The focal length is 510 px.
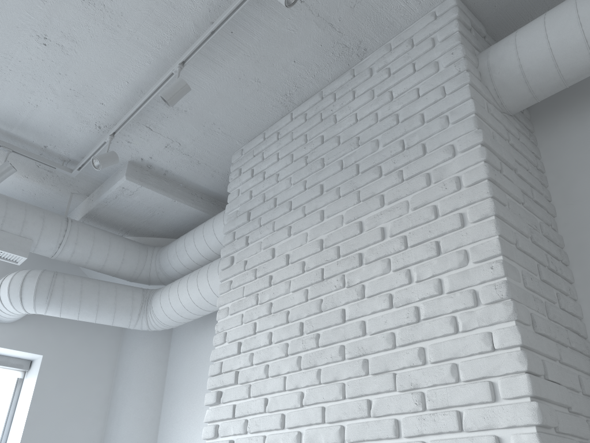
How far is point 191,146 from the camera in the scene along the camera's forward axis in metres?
3.32

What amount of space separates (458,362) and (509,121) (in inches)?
43.5

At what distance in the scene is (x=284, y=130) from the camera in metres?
2.96

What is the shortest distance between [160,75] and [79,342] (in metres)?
2.41

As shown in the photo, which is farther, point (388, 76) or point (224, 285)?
point (224, 285)

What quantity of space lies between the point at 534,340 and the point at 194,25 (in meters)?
2.02

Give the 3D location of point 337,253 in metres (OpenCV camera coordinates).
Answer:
(0.19, 0.14, 2.26)

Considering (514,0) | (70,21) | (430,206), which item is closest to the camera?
(430,206)

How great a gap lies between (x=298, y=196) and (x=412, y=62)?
847 mm

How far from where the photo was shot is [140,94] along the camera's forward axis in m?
2.91

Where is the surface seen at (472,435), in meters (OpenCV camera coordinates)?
(0.54, 0.65, 1.54)

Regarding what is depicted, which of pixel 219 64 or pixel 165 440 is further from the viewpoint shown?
pixel 165 440

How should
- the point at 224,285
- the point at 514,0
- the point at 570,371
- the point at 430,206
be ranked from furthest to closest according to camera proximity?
the point at 224,285
the point at 514,0
the point at 430,206
the point at 570,371

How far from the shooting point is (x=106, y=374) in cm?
416

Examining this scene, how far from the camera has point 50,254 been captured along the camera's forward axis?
3.56m

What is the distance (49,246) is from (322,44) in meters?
2.31

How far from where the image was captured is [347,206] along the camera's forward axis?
2.33 m

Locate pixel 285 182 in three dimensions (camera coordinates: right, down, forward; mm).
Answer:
(-51, -210, 2765)

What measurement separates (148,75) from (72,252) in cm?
151

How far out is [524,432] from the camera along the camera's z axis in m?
1.44

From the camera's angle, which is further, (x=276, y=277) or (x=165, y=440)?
(x=165, y=440)

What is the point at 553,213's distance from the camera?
2188mm

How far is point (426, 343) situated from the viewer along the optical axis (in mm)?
1776
